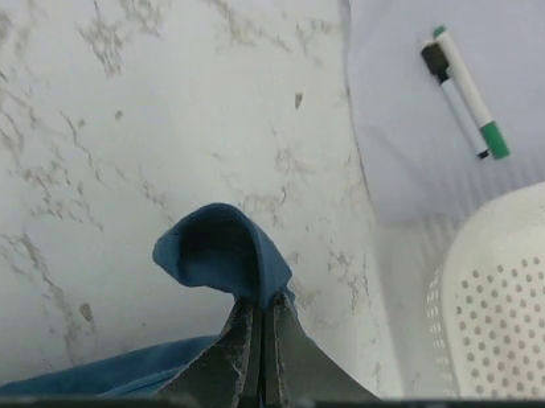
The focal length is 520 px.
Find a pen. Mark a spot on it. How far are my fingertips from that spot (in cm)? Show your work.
Where the fingertips would meet: pixel (264, 306), depth ≈ 14.9 cm
Pen: pixel (461, 74), depth ≈ 42.8 cm
Ahead = object depth - fingertip depth = 42.8 - 14.9 = 27.9 cm
Right of the fingertips ≈ 15.9 cm
Down from the fingertips ≈ -15.3 cm
Total distance = √(ahead² + right² + down²) = √(27.9² + 15.9² + (-15.3)²) = 35.6 cm
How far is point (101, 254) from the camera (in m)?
0.38
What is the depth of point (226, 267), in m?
0.14
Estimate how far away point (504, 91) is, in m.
0.44
